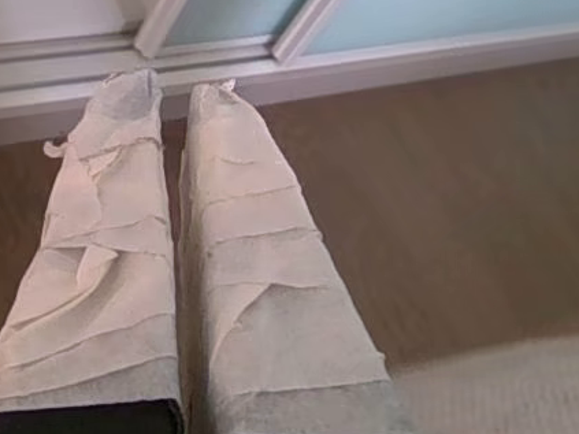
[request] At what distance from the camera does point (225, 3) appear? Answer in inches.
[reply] 40.4 inches
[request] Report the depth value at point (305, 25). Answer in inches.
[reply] 43.8 inches
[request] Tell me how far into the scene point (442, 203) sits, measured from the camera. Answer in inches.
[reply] 48.4 inches
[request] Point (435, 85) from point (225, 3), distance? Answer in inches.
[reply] 16.5 inches
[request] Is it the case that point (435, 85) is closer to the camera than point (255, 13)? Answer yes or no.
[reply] no
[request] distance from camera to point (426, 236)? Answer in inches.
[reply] 46.6 inches
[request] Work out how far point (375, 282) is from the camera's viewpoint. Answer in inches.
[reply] 43.7 inches
